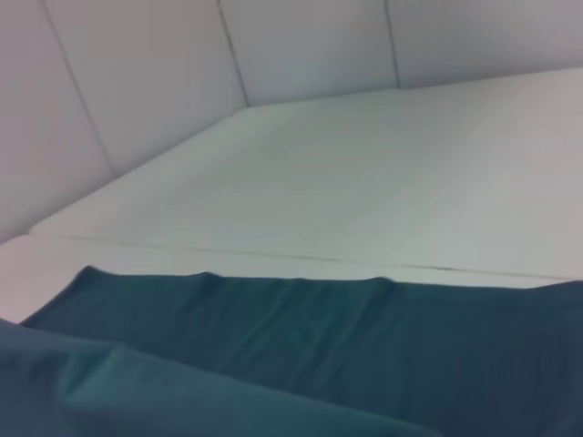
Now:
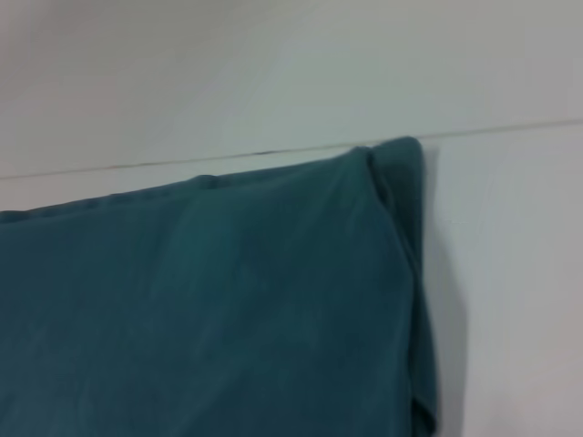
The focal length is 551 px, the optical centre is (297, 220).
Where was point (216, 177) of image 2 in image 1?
[395, 282]
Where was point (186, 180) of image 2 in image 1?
[366, 278]
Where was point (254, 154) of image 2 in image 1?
[433, 268]
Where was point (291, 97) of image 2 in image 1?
[472, 231]
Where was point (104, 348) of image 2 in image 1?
[278, 392]
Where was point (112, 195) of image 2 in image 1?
[299, 278]
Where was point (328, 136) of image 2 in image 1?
[507, 265]
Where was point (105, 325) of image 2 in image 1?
[281, 374]
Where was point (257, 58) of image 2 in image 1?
[442, 197]
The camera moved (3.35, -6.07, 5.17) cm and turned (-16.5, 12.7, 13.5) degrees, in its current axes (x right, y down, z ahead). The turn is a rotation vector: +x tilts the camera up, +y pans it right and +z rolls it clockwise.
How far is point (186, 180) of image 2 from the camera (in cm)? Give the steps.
Match in image 1: (366, 278)
Lens distortion: small
Without the rotation = (366, 278) rotated by (16.5, -12.7, -13.5) degrees = (236, 115)
Parallax in y = 115 - 180 = -65 px
Pixels from centre = 115 - 220 = -105 px
Depth = (focal length * move down - pixels from centre * move ahead) / parallax = (551 * (-6.07) - (-105) * 5.17) / (-65) = (-3344.57 - (-542.85)) / (-65) = -2801.72 / (-65) = 43.1 cm
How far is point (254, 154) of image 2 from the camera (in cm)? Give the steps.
Match in image 1: (433, 268)
Lens distortion: small
Without the rotation = (433, 268) rotated by (16.5, -12.7, -13.5) degrees = (299, 91)
Parallax in y = 91 - 154 = -63 px
Pixels from centre = 91 - 220 = -129 px
Depth = (focal length * move down - pixels from centre * move ahead) / parallax = (551 * (-6.07) - (-129) * 5.17) / (-63) = (-3344.57 - (-666.93)) / (-63) = -2677.64 / (-63) = 42.5 cm
